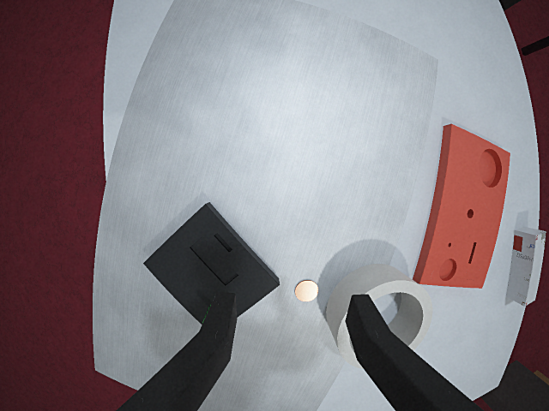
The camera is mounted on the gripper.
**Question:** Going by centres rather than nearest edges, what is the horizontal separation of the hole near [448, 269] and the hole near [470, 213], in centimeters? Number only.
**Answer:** 7

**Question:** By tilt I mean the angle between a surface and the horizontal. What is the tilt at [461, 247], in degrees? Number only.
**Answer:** 0

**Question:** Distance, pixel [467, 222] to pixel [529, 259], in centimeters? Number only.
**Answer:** 14

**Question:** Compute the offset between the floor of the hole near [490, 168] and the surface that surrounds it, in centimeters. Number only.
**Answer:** 1

